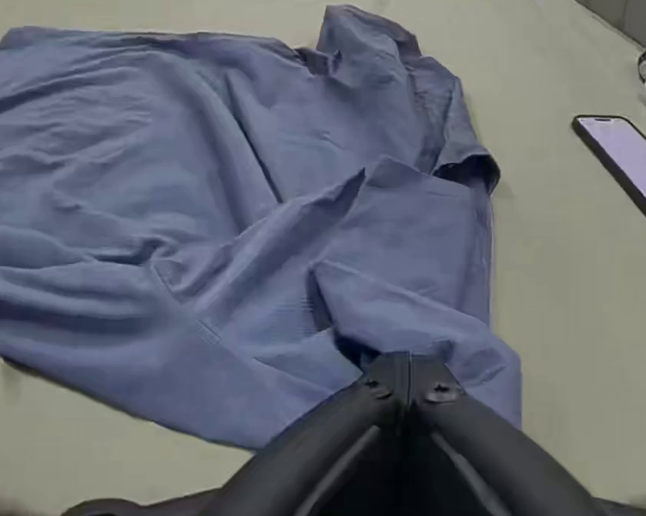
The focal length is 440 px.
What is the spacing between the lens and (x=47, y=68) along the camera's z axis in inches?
15.74

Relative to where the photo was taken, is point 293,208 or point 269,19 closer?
point 293,208

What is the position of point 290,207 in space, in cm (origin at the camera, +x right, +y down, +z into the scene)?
(-1.8, -2.7, 24.1)

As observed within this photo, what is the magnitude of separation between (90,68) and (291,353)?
0.393 m

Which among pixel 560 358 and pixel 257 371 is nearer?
pixel 257 371

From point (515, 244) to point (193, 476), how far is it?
0.740 ft

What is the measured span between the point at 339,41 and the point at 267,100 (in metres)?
0.115

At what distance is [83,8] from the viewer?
1.892ft

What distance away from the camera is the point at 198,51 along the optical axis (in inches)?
16.54

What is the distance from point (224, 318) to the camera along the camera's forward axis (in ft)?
0.646

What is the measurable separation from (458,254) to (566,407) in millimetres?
98

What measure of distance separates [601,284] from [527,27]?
579 mm

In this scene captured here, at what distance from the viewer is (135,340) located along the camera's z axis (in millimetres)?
192

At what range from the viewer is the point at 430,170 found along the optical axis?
28.8cm

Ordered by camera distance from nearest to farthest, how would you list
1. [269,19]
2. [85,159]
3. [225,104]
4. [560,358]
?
[560,358] < [85,159] < [225,104] < [269,19]

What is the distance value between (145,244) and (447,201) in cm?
17.9

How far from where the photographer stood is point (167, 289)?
0.206 m

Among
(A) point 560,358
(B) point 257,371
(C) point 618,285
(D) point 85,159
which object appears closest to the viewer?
(B) point 257,371

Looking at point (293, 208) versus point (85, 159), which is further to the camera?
point (85, 159)

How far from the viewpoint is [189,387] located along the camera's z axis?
18.1 cm

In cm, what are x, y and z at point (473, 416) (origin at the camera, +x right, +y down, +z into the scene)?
(2.8, 3.2, 8.0)

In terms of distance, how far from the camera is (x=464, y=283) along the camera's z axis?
0.714ft

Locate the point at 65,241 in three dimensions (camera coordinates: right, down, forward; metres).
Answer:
(-0.158, -0.003, 0.243)
